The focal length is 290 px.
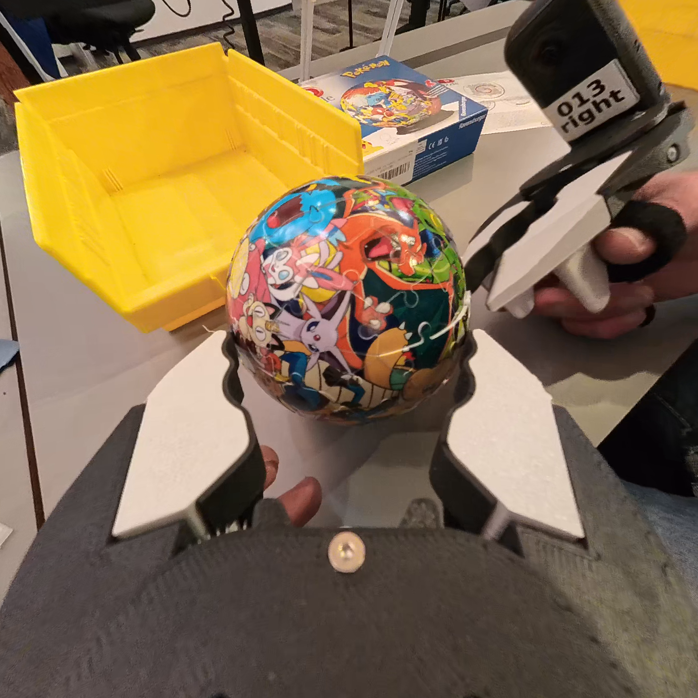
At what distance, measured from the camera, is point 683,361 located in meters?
0.307

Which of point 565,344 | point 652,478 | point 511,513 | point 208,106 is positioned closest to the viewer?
point 511,513

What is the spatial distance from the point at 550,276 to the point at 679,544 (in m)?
0.192

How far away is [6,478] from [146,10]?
2.716m

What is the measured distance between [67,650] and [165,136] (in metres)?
0.478

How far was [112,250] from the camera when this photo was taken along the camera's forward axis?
0.799 ft

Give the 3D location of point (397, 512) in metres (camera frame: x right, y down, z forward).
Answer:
(0.029, 0.096, 0.173)

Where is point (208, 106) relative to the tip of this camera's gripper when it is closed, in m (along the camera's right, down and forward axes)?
(-0.174, -0.289, 0.219)

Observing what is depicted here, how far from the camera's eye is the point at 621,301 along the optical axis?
0.596 feet

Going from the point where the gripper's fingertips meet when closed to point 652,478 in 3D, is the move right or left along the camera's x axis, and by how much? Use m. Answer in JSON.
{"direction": "right", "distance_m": 0.301}

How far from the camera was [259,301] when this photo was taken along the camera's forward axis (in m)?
0.112

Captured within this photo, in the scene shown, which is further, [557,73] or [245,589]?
[557,73]

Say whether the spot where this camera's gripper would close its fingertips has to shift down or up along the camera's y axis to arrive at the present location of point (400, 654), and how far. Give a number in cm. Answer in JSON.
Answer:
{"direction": "down", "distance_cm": 5.1}

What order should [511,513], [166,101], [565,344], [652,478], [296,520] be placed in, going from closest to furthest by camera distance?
[511,513] → [296,520] → [565,344] → [652,478] → [166,101]

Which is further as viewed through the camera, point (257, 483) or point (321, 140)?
point (321, 140)

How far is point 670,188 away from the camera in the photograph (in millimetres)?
160

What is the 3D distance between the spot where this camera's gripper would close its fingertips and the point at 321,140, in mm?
204

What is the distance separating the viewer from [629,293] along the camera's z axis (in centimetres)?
17.9

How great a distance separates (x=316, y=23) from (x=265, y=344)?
4927mm

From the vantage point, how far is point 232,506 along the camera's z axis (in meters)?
0.068

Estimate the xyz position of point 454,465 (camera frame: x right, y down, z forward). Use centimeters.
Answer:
(2.4, 2.7, 6.7)

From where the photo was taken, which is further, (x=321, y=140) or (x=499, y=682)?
(x=321, y=140)

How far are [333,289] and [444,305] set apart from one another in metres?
0.045

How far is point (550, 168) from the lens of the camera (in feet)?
0.633

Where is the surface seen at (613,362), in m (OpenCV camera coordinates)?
(0.194, 0.010, 0.215)

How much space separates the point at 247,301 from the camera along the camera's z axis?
0.381ft

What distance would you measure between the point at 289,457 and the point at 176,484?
0.447ft
